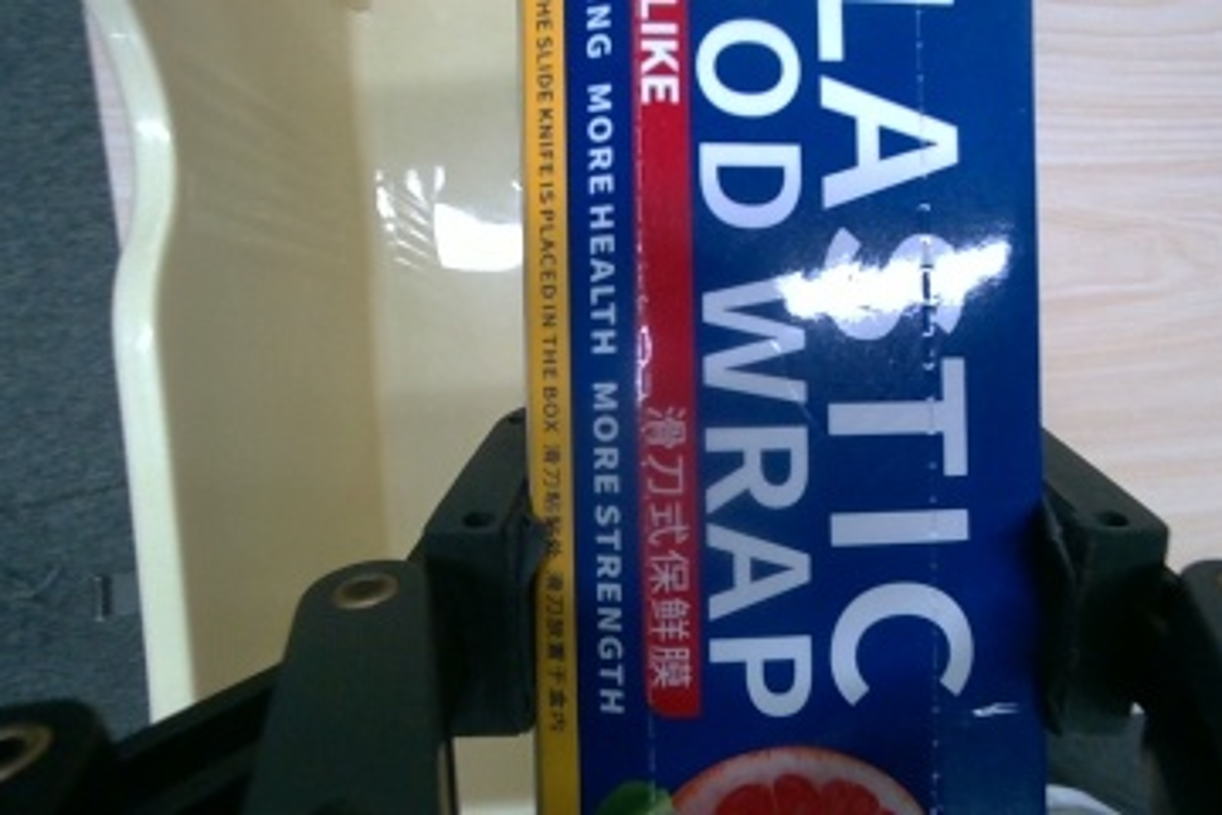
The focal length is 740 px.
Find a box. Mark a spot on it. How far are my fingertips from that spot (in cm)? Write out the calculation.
Where the fingertips would meet: pixel (749, 456), depth ≈ 11.4 cm
Box: pixel (782, 348), depth ≈ 7.9 cm
Ahead = object depth − fingertip depth = 7.9 − 11.4 = -3.5 cm
Right of the fingertips ≈ 0.1 cm
Down from the fingertips ≈ -1.4 cm
Total distance = √(ahead² + right² + down²) = √((-3.5)² + 0.1² + (-1.4)²) = 3.8 cm
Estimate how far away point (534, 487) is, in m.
0.08
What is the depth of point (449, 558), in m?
0.07
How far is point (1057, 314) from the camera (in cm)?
36.7
